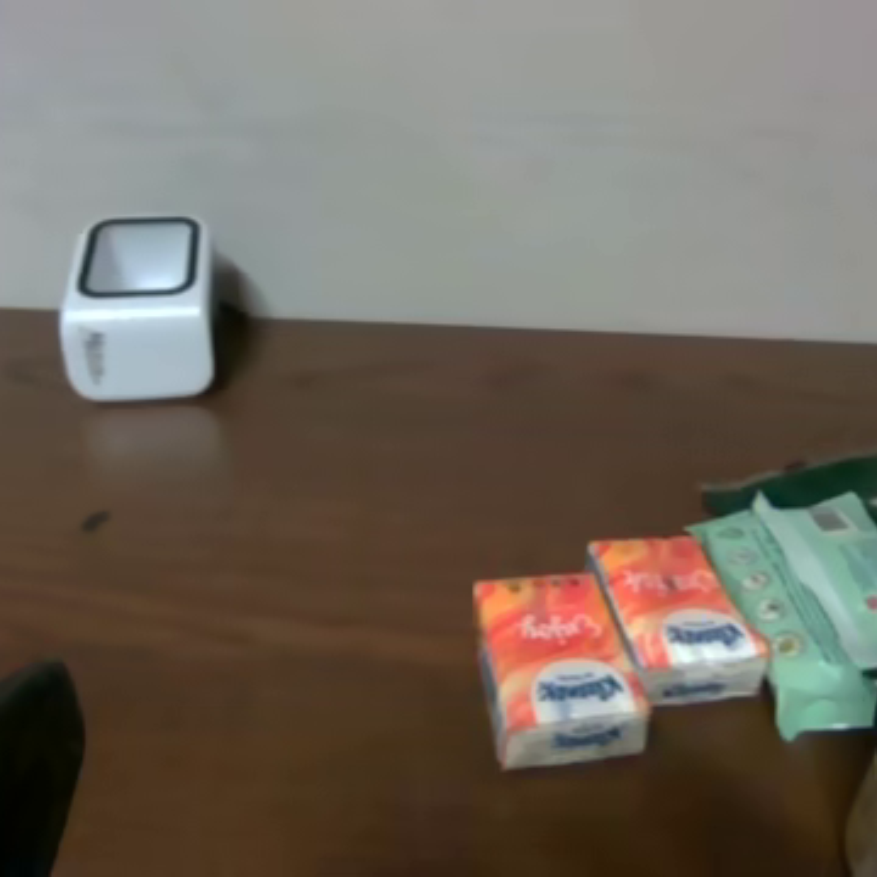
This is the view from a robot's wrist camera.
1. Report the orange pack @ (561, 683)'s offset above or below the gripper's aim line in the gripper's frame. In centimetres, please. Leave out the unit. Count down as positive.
12.6
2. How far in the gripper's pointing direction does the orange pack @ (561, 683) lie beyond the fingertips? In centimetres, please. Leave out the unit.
14.7
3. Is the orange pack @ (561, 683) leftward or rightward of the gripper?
right
